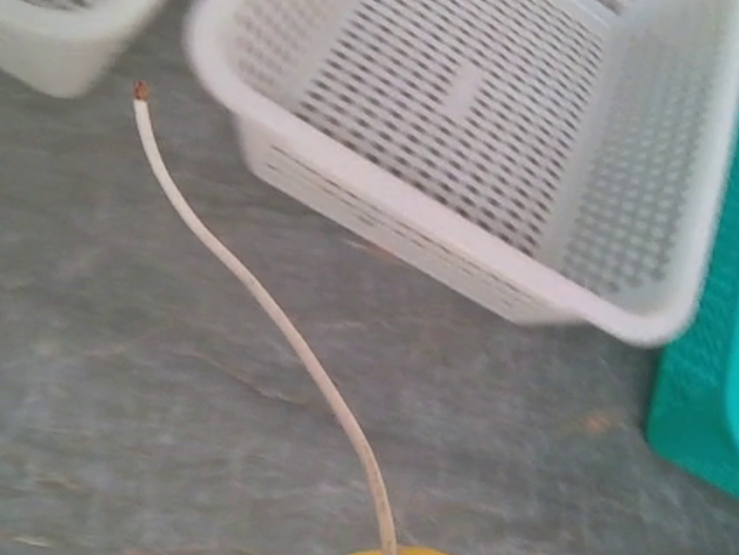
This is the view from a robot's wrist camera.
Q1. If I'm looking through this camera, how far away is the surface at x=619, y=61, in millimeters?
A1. 510 millimeters.

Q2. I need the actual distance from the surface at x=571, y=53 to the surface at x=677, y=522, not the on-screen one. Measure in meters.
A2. 0.335 meters.

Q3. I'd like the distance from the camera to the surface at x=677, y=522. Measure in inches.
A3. 15.7 inches.

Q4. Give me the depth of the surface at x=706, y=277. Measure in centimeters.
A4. 40.9 centimeters.

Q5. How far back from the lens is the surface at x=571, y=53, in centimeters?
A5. 51.2 centimeters.

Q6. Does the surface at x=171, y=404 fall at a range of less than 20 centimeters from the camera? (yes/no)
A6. No.

